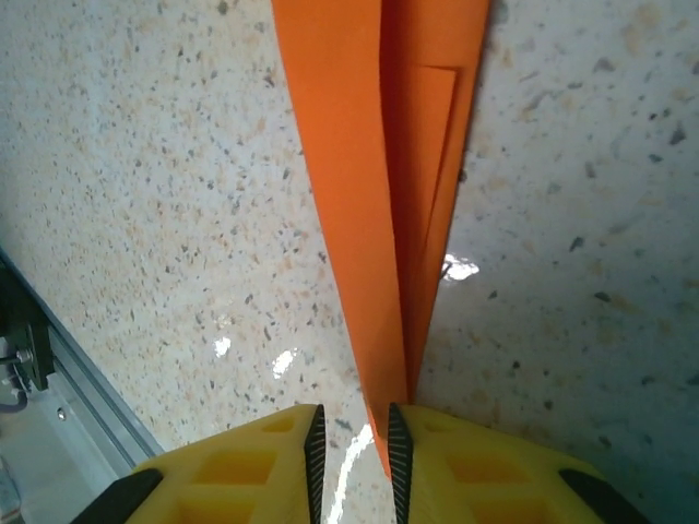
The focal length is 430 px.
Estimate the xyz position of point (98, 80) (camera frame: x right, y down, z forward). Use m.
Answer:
(-0.095, -0.070, 0.159)

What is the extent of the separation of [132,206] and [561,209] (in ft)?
0.504

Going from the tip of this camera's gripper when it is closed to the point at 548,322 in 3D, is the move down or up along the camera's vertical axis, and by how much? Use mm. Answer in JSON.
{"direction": "up", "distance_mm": 25}

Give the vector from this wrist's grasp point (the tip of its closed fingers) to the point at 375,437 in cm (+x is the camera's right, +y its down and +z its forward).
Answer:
(0.4, 0.7, 1.0)

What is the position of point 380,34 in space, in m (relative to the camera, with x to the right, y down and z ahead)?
(0.005, -0.040, 0.074)

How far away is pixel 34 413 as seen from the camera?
0.383 metres

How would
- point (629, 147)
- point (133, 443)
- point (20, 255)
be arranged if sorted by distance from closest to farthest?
point (629, 147) → point (133, 443) → point (20, 255)

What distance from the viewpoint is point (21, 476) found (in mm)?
559

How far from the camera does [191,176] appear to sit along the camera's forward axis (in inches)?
5.22

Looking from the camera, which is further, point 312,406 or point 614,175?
point 312,406

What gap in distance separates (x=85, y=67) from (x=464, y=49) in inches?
6.25

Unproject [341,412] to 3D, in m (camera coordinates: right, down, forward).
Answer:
(-0.003, 0.038, 0.113)

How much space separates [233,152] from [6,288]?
0.299 m

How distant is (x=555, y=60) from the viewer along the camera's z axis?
0.205 feet

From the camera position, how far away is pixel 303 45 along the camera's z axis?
0.085m

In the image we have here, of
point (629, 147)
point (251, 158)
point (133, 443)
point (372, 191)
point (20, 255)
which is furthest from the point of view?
point (20, 255)

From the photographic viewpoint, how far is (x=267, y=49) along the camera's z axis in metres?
0.099

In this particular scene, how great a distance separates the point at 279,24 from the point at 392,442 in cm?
9.0

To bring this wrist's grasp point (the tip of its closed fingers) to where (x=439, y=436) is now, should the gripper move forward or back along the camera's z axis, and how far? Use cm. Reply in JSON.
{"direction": "back", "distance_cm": 1.9}

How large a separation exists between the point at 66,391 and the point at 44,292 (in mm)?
73

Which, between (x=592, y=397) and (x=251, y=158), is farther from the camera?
(x=251, y=158)

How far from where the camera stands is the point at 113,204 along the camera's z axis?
17.6 cm

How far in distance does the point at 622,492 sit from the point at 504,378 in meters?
0.025

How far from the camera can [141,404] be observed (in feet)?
0.688

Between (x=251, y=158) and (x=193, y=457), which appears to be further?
(x=251, y=158)

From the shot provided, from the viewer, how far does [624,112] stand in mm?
59

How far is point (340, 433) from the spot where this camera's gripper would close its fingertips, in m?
0.025
